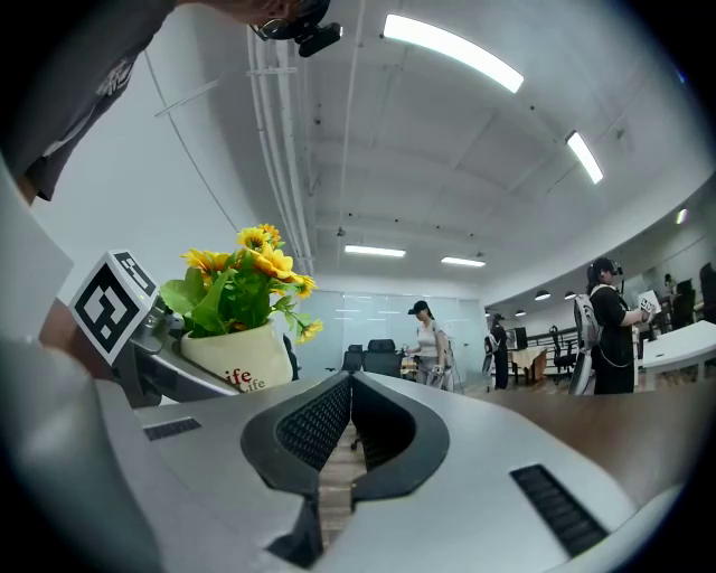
Input: In terms of distance from the camera, does pixel column 303, row 171 exceed pixel column 469, row 225? Write 1 for yes and 0 for no.
Output: 0
Input: checking depth order, pixel column 339, row 304 or pixel column 322, row 176 nearer the camera?
Output: Pixel column 322, row 176
Input: What is the depth value of pixel column 295, row 222? I need it in metres.
Output: Roughly 2.52 metres
